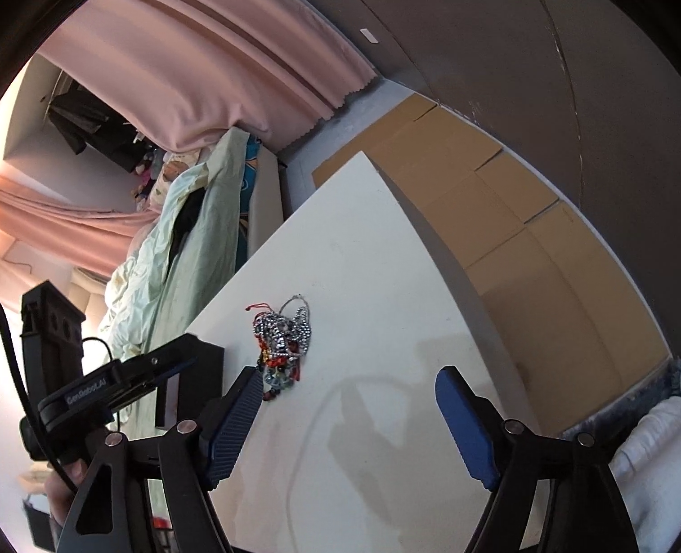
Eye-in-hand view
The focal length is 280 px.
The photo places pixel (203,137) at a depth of 1.32 m.
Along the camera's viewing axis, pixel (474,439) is 0.07 m out.
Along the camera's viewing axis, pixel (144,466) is 0.05 m out.
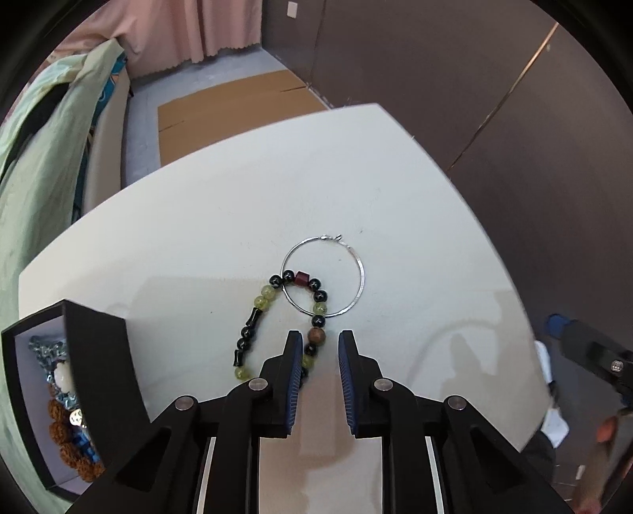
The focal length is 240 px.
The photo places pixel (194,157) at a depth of 0.16 m.
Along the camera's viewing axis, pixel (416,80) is 0.44 m out.
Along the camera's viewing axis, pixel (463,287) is 0.15 m out.
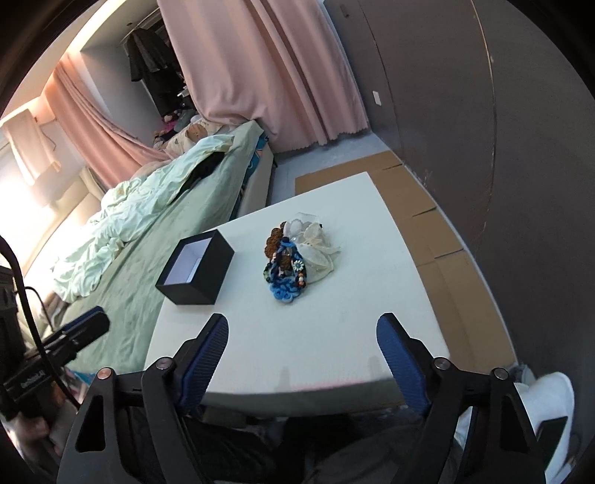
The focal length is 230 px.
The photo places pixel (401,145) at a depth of 1.06 m.
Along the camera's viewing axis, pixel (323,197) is 0.41 m out.
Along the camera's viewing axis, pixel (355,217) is 0.34 m out.
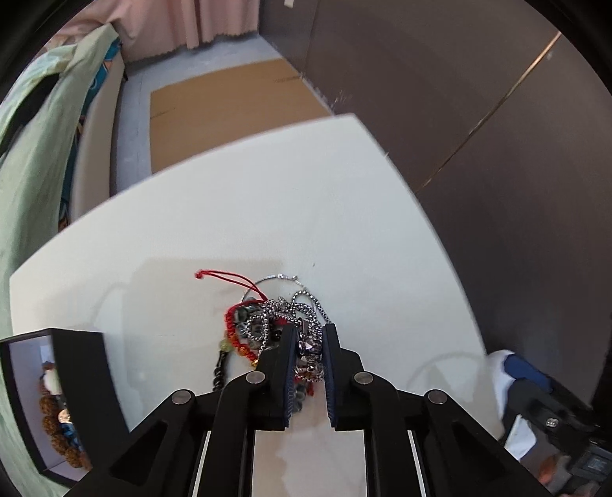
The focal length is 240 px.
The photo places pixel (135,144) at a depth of 0.69 m.
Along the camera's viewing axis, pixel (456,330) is 0.16 m out.
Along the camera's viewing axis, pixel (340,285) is 0.16 m out.
